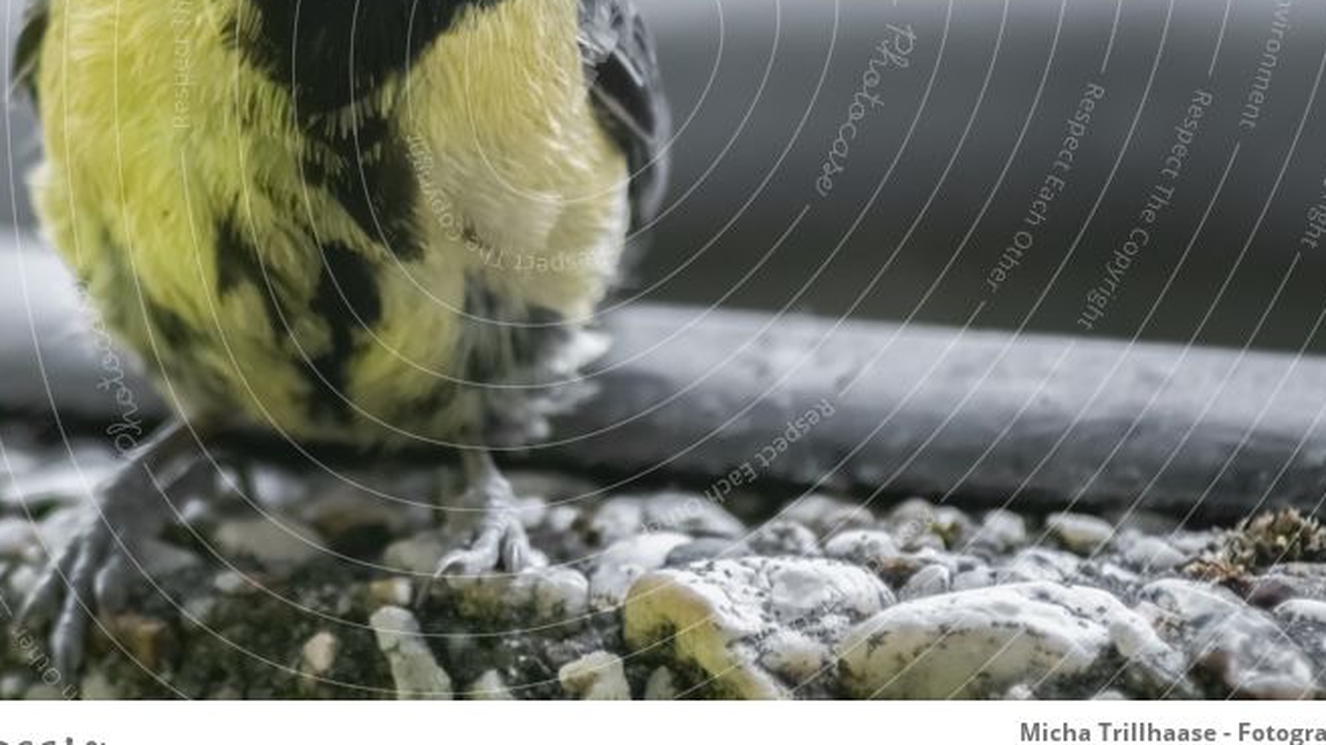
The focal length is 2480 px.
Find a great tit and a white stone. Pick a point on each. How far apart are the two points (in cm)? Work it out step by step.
Great tit: at (344, 73), depth ≈ 22.1 cm
White stone: at (993, 641), depth ≈ 21.9 cm
Offset across the image ≈ 7.6 cm
Depth offset = 22.1 − 21.9 = 0.2 cm
Straight-line distance = √(offset across the image² + depth offset²) = √(7.6² + 0.2²) = 7.6 cm
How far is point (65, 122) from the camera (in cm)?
23.5
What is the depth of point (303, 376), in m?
0.241
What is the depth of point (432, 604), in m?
0.232
